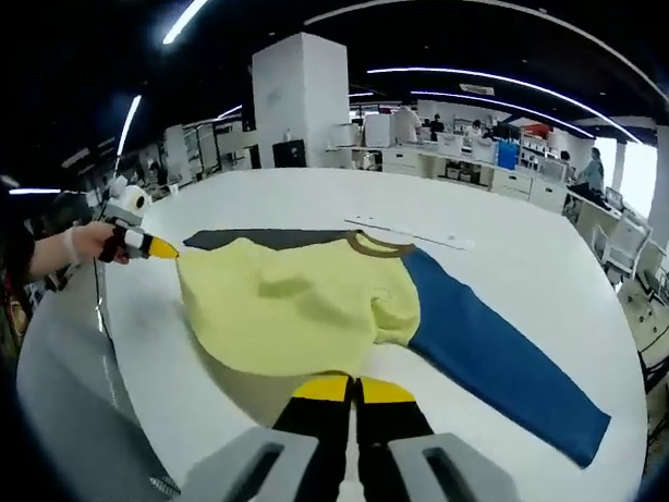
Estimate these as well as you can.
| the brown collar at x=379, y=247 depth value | 0.430 metres. |
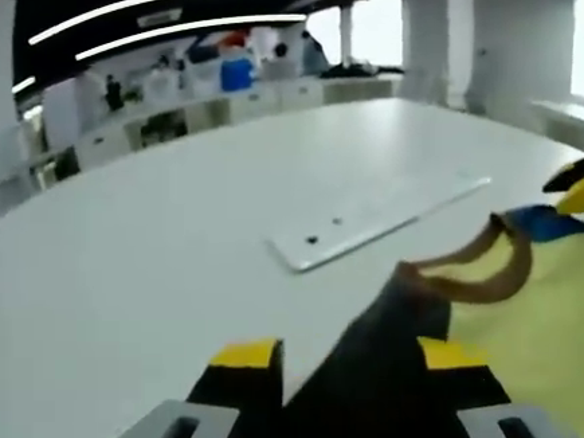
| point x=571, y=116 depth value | 1.096 metres. |
